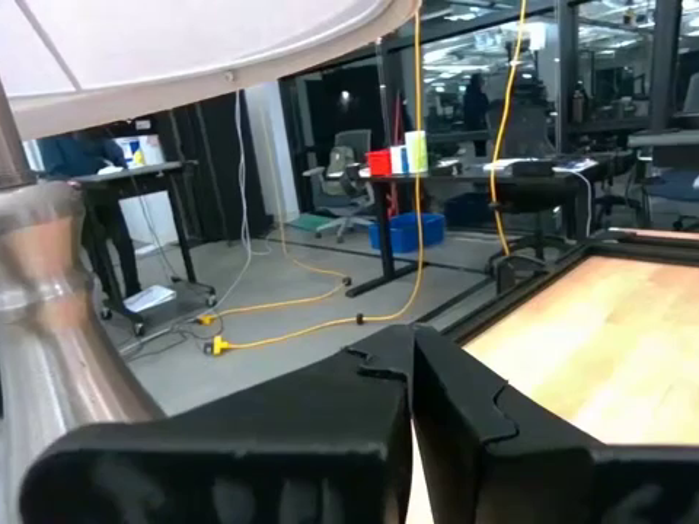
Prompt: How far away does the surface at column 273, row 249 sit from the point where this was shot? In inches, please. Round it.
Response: Maybe 182 in.

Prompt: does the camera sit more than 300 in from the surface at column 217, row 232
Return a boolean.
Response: false

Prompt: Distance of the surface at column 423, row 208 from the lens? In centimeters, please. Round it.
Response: I'd estimate 419 cm.

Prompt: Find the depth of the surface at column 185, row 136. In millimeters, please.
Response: It's 4436 mm away.

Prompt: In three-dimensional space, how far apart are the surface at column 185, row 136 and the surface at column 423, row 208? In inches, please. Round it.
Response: It comes to 91 in.

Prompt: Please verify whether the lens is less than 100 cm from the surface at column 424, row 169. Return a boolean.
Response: false

